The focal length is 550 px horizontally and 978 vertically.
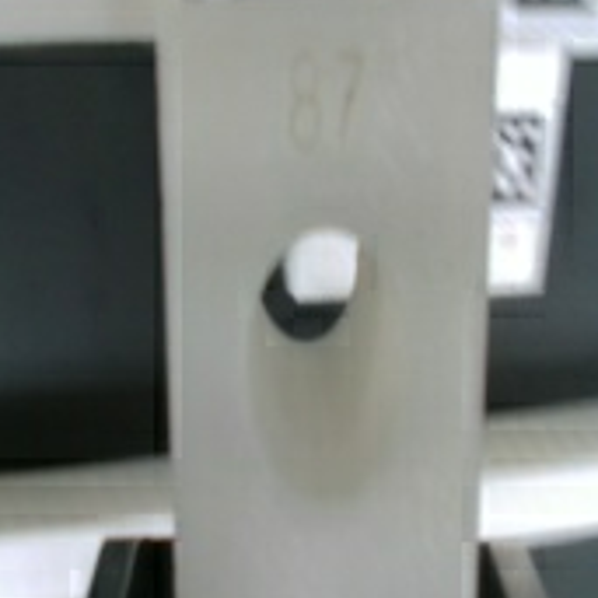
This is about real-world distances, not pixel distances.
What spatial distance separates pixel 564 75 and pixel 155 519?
202mm

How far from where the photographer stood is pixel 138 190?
227 mm

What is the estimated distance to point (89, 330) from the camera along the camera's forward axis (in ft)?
0.771

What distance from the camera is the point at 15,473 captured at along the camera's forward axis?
0.787ft

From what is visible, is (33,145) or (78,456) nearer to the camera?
(33,145)

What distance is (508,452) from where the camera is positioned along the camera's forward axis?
0.250 m

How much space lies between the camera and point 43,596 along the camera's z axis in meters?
0.222

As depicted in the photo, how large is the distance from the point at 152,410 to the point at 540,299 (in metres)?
0.180

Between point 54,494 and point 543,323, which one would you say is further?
point 543,323

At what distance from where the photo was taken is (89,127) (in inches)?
8.66

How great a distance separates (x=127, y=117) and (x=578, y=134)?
0.193 m

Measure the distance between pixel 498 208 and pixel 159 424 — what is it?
0.529ft

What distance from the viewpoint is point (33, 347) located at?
0.233 m

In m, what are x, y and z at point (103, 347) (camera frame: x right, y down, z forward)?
(-0.085, 0.012, 0.238)

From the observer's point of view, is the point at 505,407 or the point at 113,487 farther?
the point at 505,407

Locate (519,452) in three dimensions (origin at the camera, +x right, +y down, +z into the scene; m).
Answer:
(0.096, 0.038, 0.249)

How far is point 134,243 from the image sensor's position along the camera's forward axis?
231mm

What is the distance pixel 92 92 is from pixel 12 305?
63 millimetres

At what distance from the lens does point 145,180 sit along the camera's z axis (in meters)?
0.227

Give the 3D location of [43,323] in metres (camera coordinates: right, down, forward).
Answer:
(-0.109, 0.006, 0.231)

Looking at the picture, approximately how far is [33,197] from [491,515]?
8.18 inches
